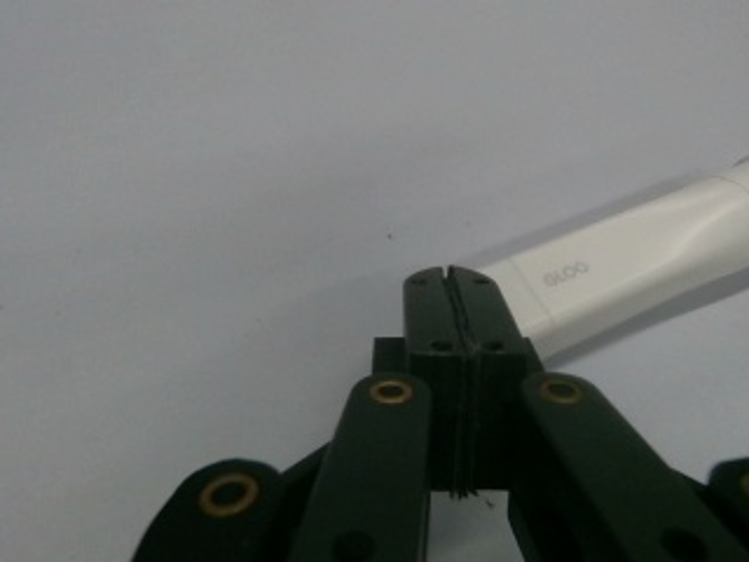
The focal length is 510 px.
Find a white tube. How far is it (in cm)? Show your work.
Pixel: (591, 277)
Endpoints: (644, 205), (680, 291)
Size in pixels = sqrt((680 - 644)**2 + (291 - 205)**2) = 93 px
True size ~ 2.1 cm
Depth = focal length * true size / size in pixels = 510 * 2.1 / 93 = 11.5 cm
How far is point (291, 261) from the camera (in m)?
0.13
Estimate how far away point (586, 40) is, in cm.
18.2
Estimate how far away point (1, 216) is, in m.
0.13
